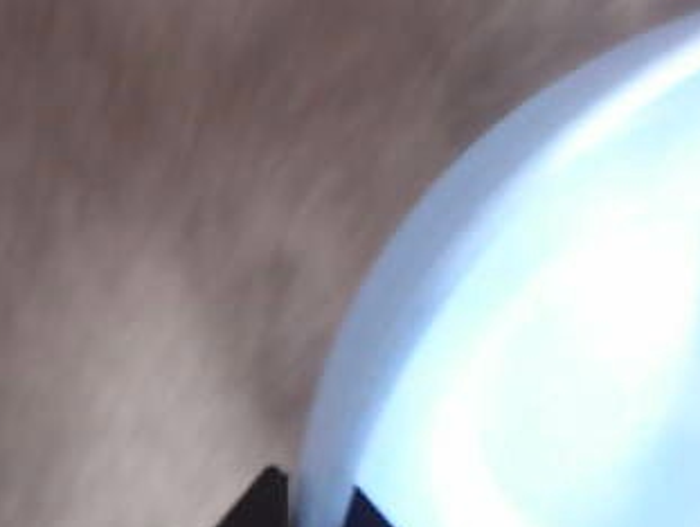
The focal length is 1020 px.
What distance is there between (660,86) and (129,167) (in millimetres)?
94

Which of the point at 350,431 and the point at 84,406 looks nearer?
the point at 350,431

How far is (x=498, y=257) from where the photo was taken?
167mm

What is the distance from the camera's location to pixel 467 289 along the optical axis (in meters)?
0.167

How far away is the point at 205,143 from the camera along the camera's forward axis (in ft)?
0.563

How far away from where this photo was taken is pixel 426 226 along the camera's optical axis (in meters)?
0.118

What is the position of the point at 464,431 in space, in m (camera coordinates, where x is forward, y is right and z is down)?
(0.172, 0.019, 0.028)

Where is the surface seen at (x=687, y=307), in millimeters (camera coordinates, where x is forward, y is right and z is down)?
(178, 57, 7)

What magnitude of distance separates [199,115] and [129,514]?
0.069m

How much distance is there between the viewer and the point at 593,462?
0.180 meters

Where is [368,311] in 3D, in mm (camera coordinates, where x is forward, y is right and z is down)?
(111, 2, 5)

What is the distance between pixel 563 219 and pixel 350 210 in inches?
1.46

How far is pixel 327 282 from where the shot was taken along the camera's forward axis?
0.593 ft

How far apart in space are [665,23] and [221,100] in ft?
0.290

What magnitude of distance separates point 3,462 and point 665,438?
0.369 ft

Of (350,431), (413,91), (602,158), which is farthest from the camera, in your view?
(413,91)

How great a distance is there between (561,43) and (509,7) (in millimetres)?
12

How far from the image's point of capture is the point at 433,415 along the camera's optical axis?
0.552 ft

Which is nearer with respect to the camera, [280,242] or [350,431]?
[350,431]

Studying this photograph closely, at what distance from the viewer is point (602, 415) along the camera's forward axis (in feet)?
0.589

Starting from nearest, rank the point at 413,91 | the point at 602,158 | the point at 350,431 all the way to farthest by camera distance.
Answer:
the point at 350,431
the point at 602,158
the point at 413,91

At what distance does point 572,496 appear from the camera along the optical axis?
179 mm

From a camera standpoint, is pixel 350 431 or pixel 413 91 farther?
pixel 413 91
